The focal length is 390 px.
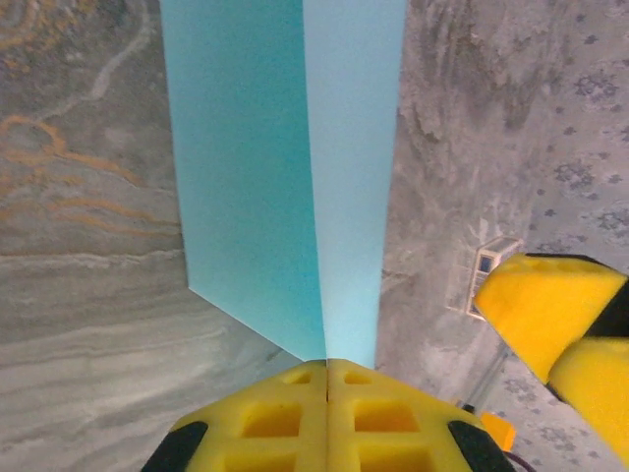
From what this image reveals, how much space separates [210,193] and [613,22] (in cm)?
61.2

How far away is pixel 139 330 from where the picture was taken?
9.0cm

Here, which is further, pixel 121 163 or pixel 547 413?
pixel 547 413

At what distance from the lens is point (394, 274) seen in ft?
0.653

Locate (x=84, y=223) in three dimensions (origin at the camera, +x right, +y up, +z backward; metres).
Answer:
(-0.046, 0.003, -0.075)

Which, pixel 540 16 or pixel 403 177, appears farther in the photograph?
pixel 540 16

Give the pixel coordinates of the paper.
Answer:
(285, 147)

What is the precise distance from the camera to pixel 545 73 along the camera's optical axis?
0.376m

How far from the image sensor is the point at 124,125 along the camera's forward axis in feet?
0.252

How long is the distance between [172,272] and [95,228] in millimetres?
22

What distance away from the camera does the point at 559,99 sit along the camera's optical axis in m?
0.527

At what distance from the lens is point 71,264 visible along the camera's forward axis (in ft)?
0.246

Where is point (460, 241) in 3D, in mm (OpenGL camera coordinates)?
(101, -3, -276)

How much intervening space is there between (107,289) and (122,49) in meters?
0.049

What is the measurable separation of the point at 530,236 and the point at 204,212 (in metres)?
0.597

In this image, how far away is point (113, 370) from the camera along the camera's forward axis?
0.087m

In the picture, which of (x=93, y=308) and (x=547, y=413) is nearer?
(x=93, y=308)

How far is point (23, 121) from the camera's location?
2.52 inches
